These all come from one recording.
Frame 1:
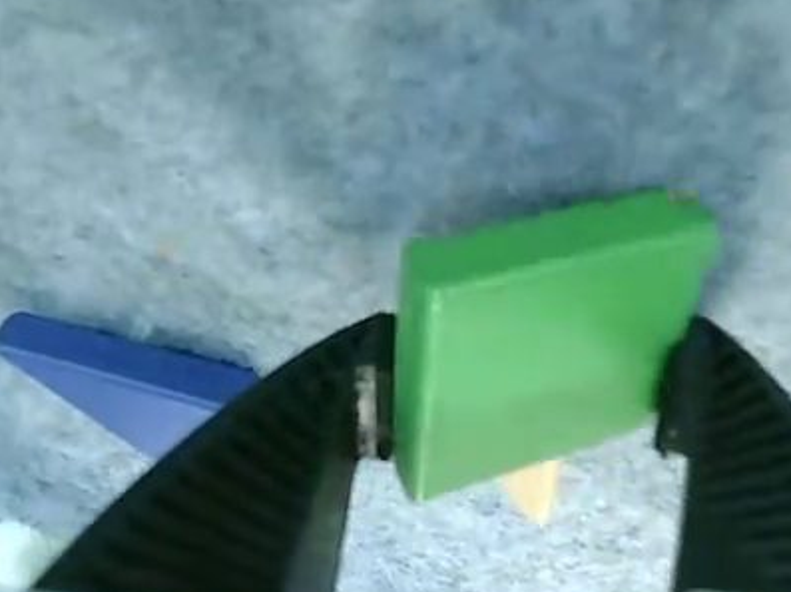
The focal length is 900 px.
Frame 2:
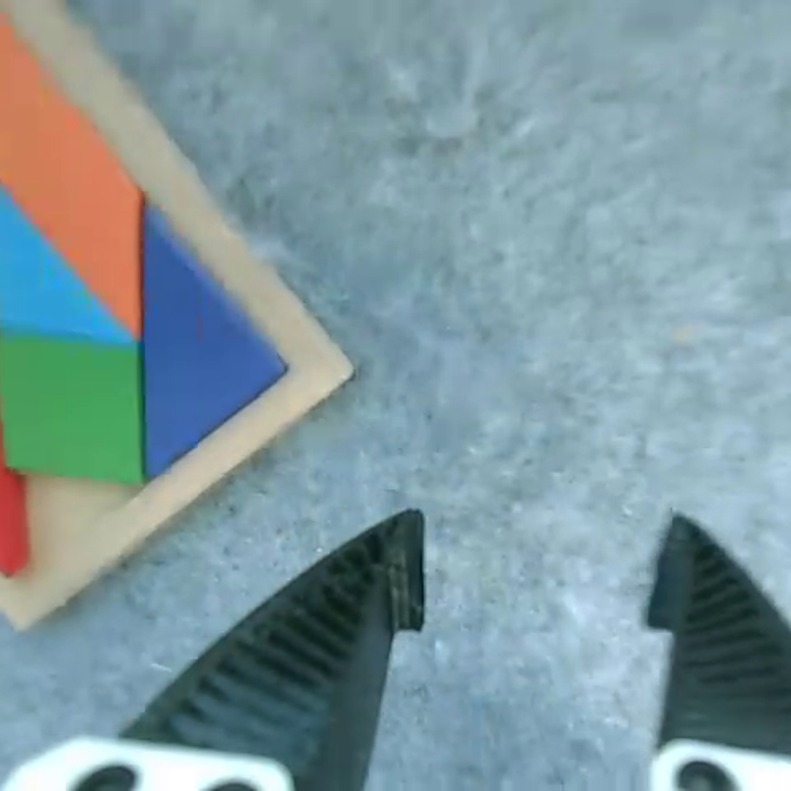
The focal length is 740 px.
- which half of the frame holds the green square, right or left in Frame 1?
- Right
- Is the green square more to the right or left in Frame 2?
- Left
